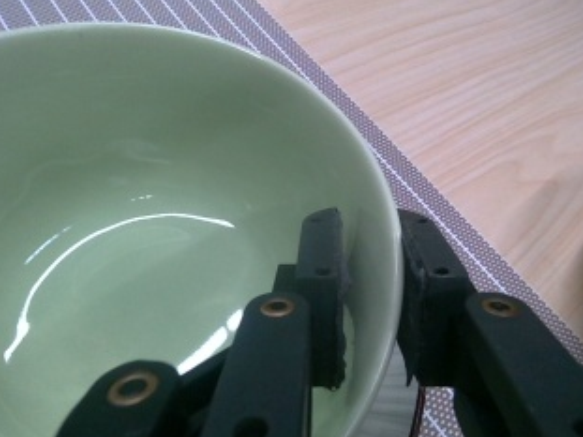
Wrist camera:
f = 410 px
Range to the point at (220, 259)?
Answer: It's about 149 mm away.
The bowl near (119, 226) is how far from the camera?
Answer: I'd say 154 mm.
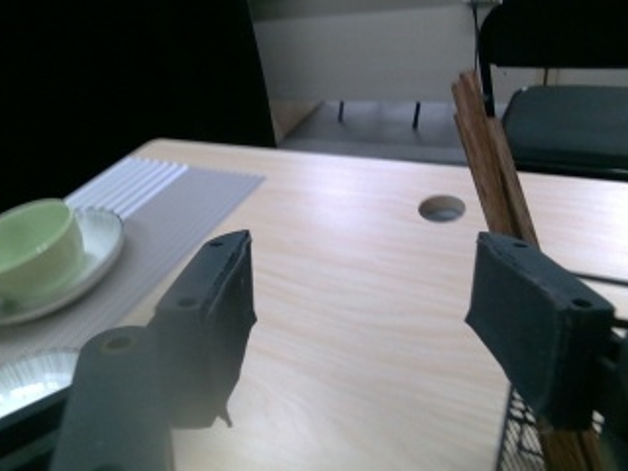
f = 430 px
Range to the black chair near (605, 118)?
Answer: It's about 931 mm away.
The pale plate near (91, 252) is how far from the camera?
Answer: I'd say 513 mm.
